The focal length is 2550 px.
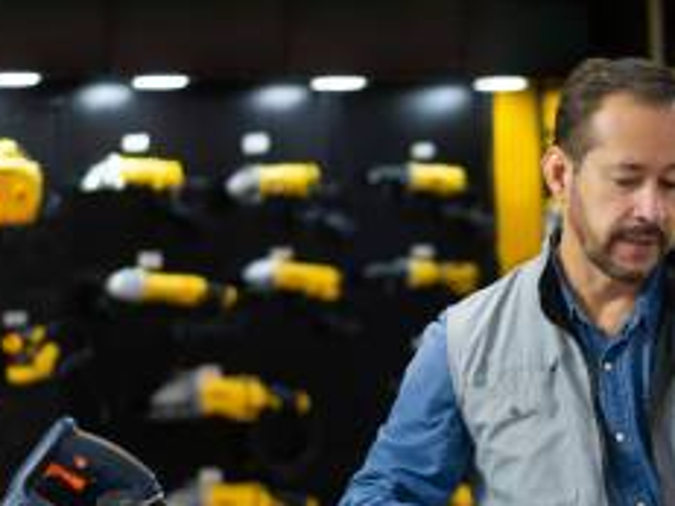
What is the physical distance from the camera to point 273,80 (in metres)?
7.85

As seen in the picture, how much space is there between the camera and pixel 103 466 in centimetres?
412

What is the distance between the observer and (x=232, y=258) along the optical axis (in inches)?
308

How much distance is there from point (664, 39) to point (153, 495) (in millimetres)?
4620

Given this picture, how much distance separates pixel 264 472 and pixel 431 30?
1506mm

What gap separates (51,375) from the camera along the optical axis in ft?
24.5

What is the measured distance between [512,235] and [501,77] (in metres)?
0.52

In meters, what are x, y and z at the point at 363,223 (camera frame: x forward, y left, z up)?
(8.07, -0.08, 0.09)

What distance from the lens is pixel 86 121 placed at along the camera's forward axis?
755 cm

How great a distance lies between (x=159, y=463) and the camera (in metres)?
7.65

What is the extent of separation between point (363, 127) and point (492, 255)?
24.3 inches

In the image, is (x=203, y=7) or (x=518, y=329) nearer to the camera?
(x=518, y=329)

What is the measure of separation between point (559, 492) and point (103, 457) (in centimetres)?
79

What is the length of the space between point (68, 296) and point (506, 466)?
386 centimetres

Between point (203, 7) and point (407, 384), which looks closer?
point (407, 384)

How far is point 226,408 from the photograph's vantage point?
7.67 m

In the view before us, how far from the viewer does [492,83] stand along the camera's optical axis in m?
8.33

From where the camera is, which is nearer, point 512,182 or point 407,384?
point 407,384

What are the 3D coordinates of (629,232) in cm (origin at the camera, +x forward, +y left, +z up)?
(367, -42, 3)

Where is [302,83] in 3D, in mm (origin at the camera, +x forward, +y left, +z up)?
(7944, 107, 525)

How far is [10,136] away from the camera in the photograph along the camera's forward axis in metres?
7.43
